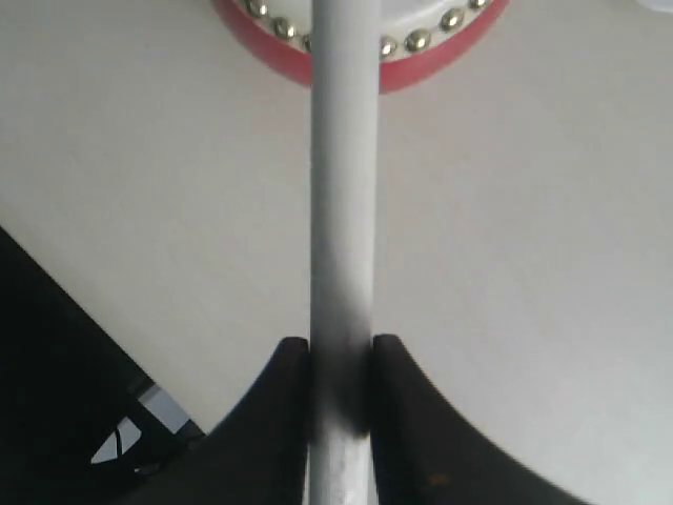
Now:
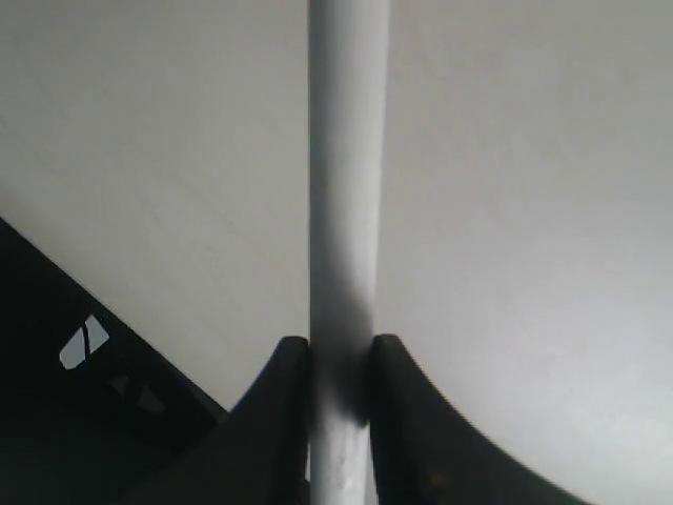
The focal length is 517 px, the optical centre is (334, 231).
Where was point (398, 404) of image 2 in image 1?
on the gripper
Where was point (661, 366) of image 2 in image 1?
[616, 418]
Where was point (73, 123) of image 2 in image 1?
[144, 233]
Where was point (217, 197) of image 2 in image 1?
[245, 283]
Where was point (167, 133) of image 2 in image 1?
[211, 237]
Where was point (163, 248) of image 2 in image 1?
[203, 326]
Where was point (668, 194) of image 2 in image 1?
[587, 269]
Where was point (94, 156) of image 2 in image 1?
[156, 256]
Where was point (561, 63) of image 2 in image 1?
[488, 178]
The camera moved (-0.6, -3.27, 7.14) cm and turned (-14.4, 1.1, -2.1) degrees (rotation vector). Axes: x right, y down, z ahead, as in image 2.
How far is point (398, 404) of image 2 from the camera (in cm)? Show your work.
In image 1: it moves with the camera, so can't triangulate
Estimated depth ≈ 8.6 cm
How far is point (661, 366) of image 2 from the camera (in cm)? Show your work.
In image 1: (616, 418)
Lens distortion: small
With the camera's turn undone = (616, 418) rotated by (14.4, -1.1, 2.1) degrees = (583, 289)
Shift in x = 583 - 661 = -78 px
Pixels from centre = 583 - 334 = 249 px
Depth = (focal length * move right - pixels from centre * move ahead) / shift = (517 * (-0.6) - 249 * 7.14) / (-78) = (-310.2 - 1777.86) / (-78) = -2088.06 / (-78) = 26.8 cm
